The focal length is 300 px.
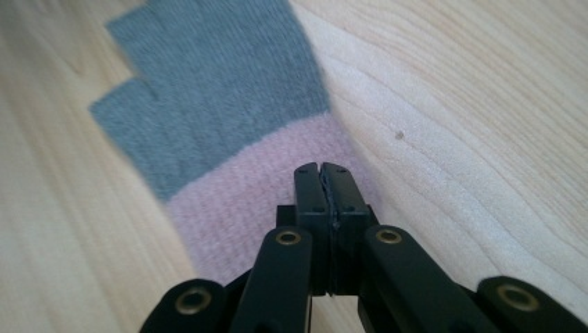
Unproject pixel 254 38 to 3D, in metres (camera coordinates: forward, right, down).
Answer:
(0.154, -0.020, -0.066)

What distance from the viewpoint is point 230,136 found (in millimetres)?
134

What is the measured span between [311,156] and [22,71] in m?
0.172

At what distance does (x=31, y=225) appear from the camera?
147mm

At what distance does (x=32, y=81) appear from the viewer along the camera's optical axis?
0.166 meters

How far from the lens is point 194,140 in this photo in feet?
0.444

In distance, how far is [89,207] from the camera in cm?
14.5

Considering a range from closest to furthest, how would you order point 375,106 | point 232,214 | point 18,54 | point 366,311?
1. point 366,311
2. point 232,214
3. point 375,106
4. point 18,54

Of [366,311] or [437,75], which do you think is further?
[437,75]

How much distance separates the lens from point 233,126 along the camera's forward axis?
136 mm

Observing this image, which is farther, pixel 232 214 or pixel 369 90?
pixel 369 90

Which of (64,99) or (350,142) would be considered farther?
(64,99)

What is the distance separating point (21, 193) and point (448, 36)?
22.7 cm

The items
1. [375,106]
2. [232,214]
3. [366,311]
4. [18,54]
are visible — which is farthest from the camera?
[18,54]

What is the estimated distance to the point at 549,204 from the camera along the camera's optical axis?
12.4cm

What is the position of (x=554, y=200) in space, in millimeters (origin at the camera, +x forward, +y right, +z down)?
(124, 109, 14)

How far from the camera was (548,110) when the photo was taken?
13.3 cm

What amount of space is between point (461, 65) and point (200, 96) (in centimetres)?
12.5

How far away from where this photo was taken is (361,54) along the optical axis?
14.8 cm

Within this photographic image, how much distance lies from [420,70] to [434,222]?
7.2 cm

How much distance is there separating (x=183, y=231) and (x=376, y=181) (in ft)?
0.290

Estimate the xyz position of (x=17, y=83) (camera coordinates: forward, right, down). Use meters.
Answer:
(0.167, -0.154, -0.047)
